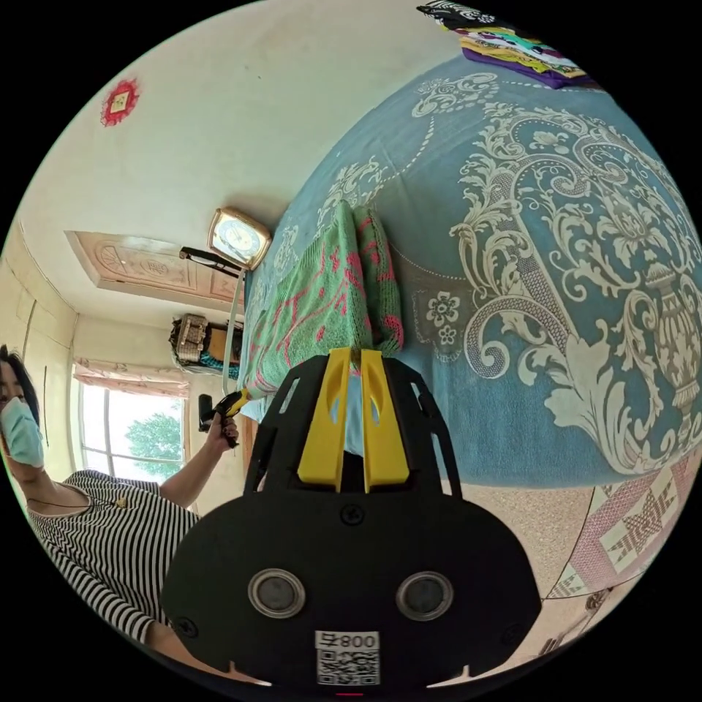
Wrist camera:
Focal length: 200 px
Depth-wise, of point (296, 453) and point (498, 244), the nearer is point (296, 453).
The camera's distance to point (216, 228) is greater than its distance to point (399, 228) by 0.536 meters.
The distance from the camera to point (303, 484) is 0.058 meters.
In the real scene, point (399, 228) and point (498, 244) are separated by 0.137 meters, point to point.
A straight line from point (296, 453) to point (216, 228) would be 1.178 meters long.
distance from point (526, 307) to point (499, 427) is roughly 0.090 meters
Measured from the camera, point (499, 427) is 0.120 meters away.
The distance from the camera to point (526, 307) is 0.117 meters.
